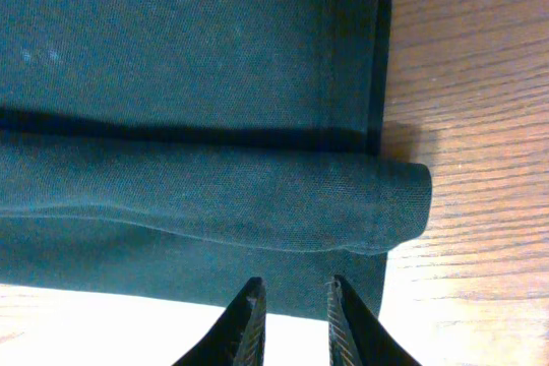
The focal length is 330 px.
Fingertips to the black fabric @ (x=134, y=203): how far, in metres? ~0.078 metres
